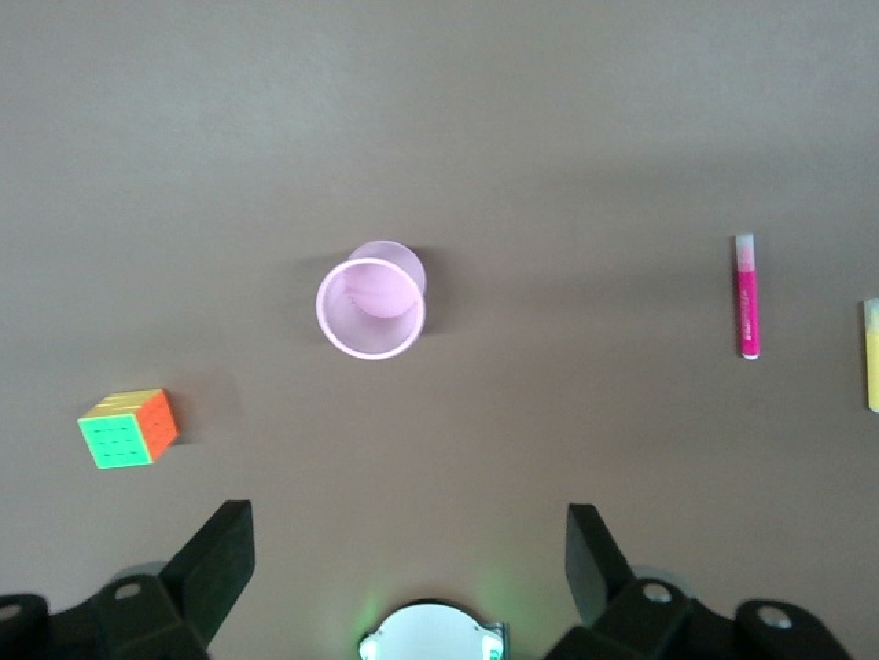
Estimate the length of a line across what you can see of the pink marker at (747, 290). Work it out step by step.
Real size ≈ 13.1 cm
Opposite edges: (745, 234), (750, 359)
Size in pixels = sqrt((750 - 745)^2 + (359 - 234)^2) = 125 px
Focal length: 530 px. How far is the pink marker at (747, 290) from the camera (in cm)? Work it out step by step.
Depth = focal length * real size / size in pixels = 530 * 13.1 / 125 = 55.5 cm
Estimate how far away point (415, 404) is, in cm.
58.8
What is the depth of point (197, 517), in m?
0.649
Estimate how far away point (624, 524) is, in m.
0.640
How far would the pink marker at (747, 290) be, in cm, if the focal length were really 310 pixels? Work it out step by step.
Depth = focal length * real size / size in pixels = 310 * 13.1 / 125 = 32.5 cm
